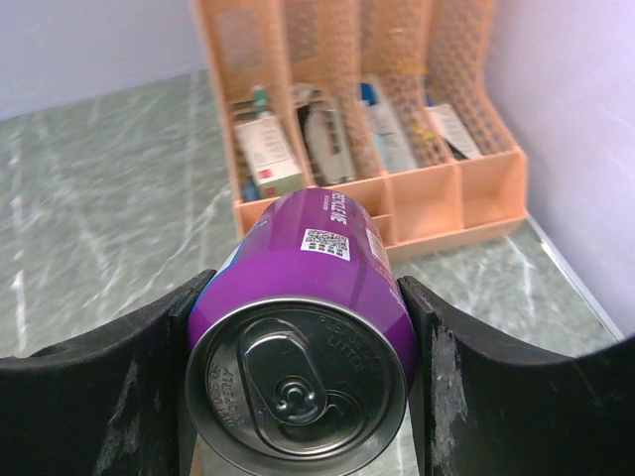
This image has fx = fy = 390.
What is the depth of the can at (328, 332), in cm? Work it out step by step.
Real span ≈ 5.9 cm
Edges: (189, 332), (413, 332)
Span in pixels = 413 - 189 = 224 px
Depth = focal length * real span / span in pixels = 390 * 5.9 / 224 = 10.3 cm
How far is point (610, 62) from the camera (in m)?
0.377
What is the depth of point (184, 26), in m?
0.564
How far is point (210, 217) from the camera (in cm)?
49.5
